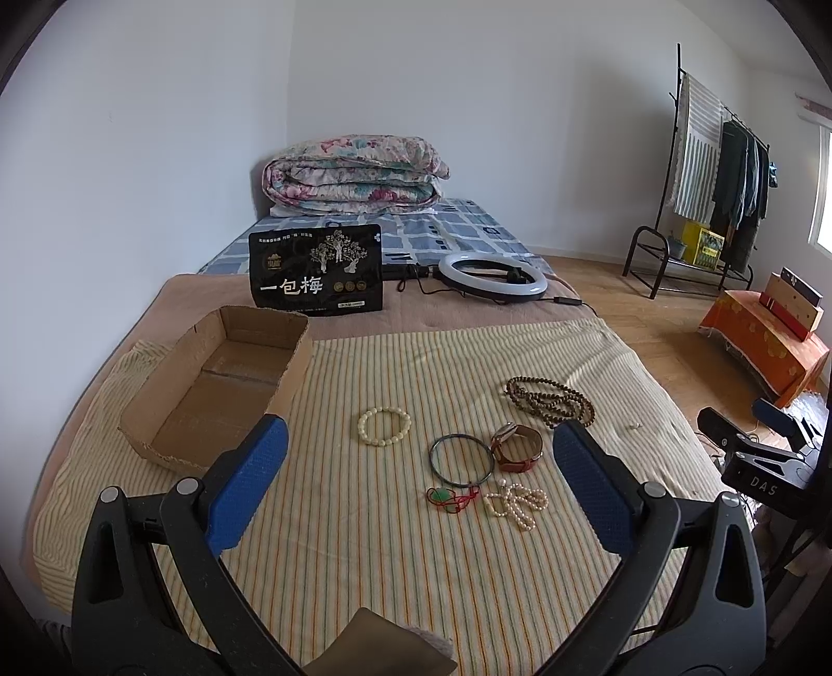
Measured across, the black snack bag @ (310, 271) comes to 153 millimetres.
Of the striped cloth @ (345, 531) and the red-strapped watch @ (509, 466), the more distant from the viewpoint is the red-strapped watch.
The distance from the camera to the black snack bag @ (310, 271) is 530 millimetres.
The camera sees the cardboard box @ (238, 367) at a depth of 405 millimetres.
